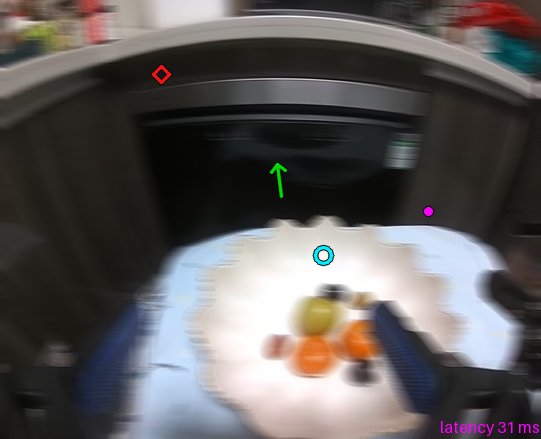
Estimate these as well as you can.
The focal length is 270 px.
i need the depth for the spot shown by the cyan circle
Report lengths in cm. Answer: The depth is 35.8 cm.
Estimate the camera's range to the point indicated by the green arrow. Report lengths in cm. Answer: That's 54.8 cm.
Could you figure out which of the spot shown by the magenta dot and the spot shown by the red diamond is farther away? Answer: That's the spot shown by the magenta dot.
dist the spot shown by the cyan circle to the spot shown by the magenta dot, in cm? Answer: 41.5 cm or so.
